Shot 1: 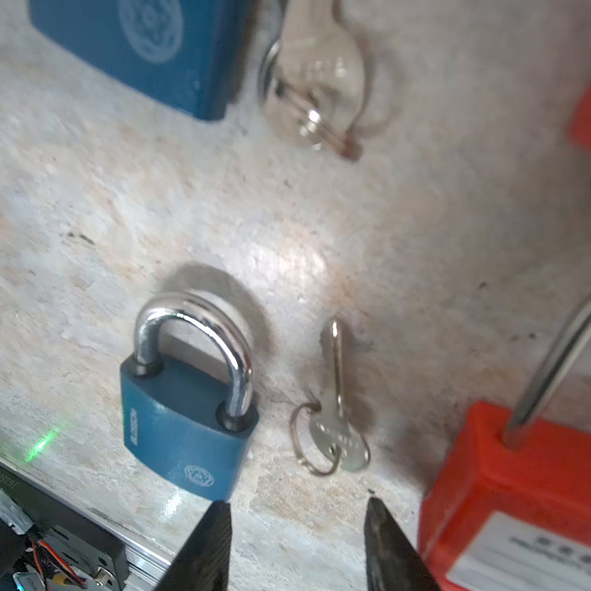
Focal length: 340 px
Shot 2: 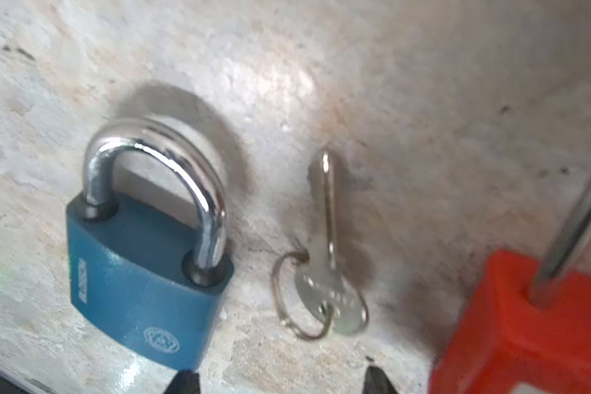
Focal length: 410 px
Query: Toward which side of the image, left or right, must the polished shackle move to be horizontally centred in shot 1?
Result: Right
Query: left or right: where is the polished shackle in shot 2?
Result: Left
